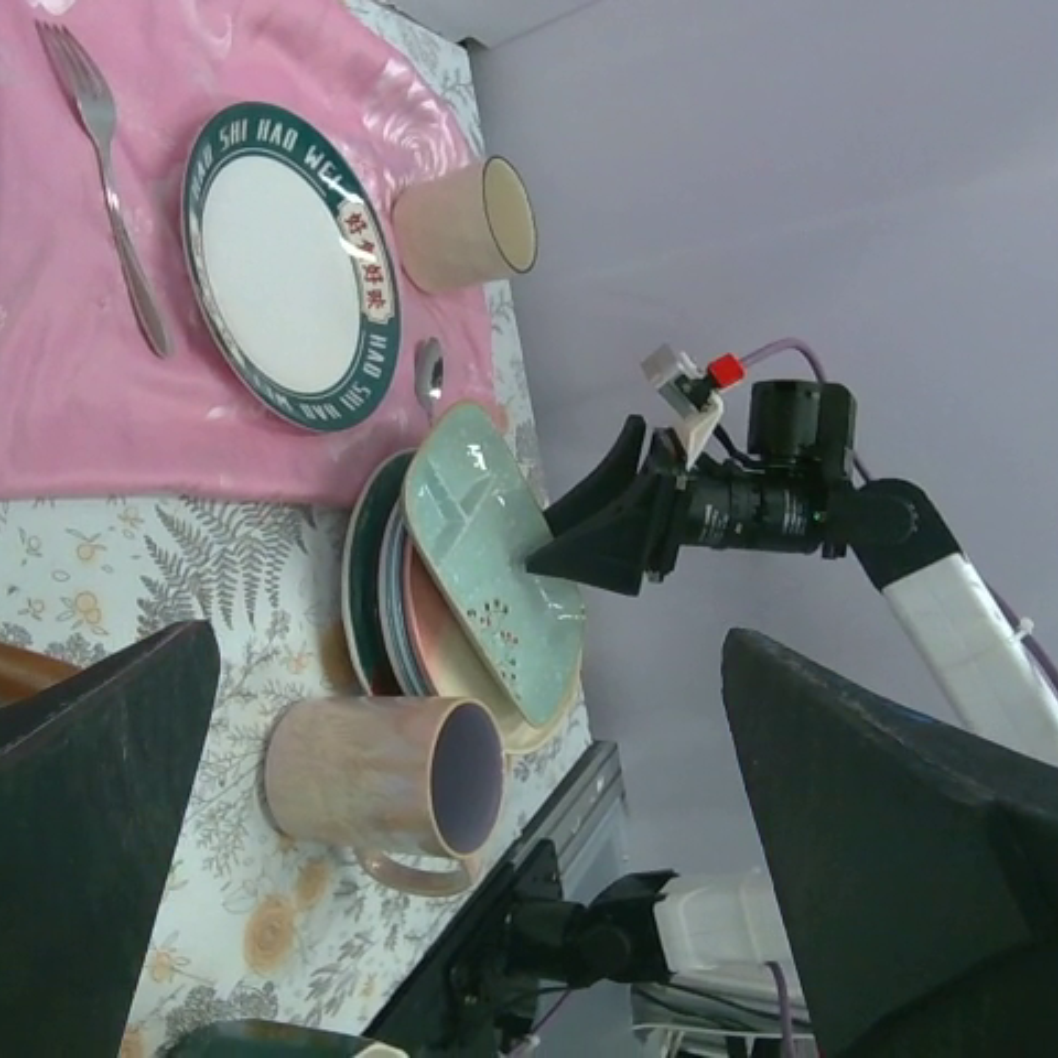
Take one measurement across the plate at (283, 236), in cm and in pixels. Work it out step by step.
Actual span ≈ 19.8 cm
Opposite edges: (237, 104), (345, 428)
Span in pixels = sqrt((345 - 237)^2 + (428 - 104)^2) = 342 px
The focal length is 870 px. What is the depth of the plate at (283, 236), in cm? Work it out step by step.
Distance = focal length * actual span / span in pixels = 870 * 19.8 / 342 = 50.4 cm
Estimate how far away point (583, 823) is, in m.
0.882
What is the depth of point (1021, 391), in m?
0.715
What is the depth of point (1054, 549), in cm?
72.7
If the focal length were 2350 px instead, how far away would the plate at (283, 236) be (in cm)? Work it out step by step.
Distance = focal length * actual span / span in pixels = 2350 * 19.8 / 342 = 136.1 cm
